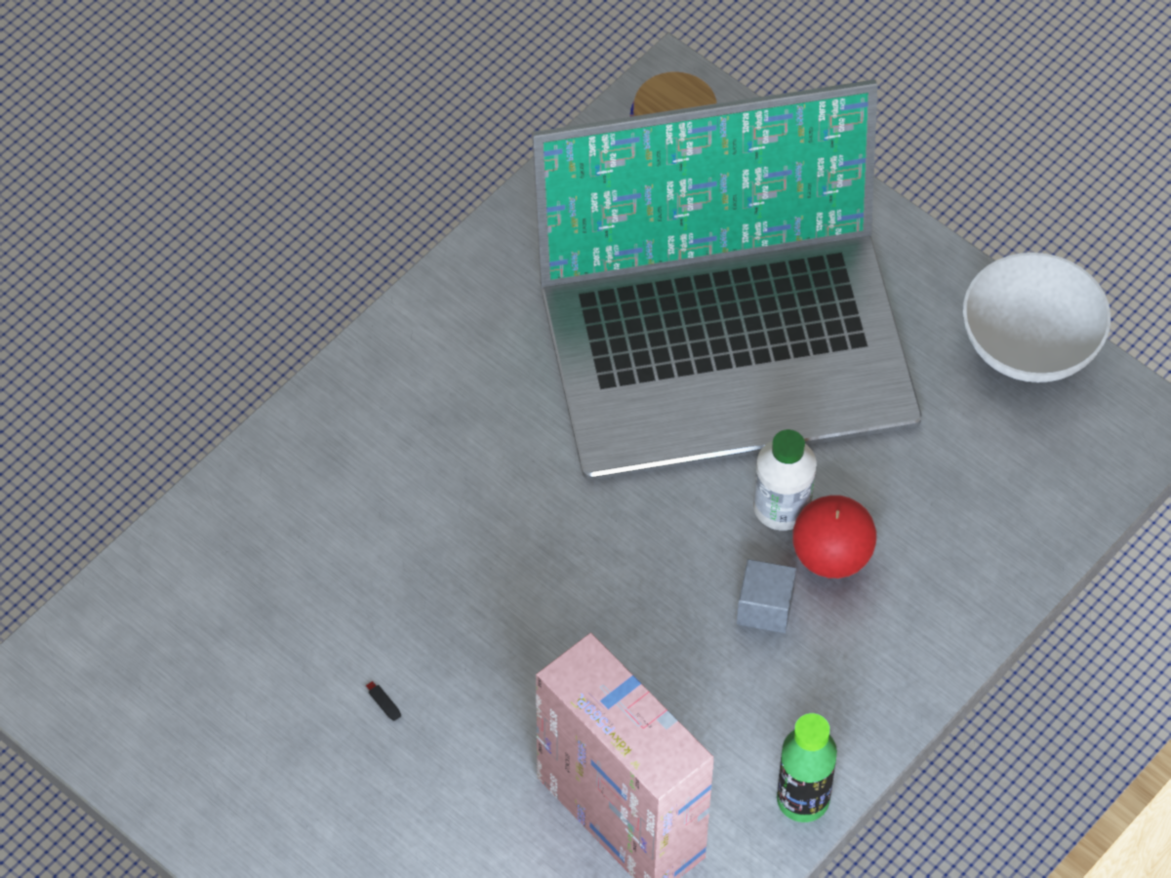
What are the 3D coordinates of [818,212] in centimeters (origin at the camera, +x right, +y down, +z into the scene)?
(22.6, -22.1, 358.8)

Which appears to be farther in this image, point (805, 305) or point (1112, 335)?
point (1112, 335)

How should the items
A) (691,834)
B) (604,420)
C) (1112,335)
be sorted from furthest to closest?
1. (1112,335)
2. (604,420)
3. (691,834)

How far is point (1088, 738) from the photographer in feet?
14.430

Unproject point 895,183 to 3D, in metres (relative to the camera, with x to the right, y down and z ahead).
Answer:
(0.404, -0.333, 4.815)

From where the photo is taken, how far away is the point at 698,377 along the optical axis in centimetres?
354.0

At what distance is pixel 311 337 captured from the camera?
468.6cm

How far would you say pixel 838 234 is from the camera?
361.7 centimetres

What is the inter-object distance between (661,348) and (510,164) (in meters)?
1.312

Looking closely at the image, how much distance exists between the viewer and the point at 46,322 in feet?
15.403

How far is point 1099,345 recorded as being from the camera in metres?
3.516

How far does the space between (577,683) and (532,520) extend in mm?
347

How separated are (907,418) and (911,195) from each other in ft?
4.354

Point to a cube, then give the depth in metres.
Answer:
(766, 596), 3.377 metres

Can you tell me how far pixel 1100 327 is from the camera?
354.8cm

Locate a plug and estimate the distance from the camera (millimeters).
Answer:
[383,700], 3364 millimeters

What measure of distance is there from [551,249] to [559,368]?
11.6cm

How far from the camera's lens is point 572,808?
129.94 inches

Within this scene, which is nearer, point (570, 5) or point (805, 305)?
point (805, 305)
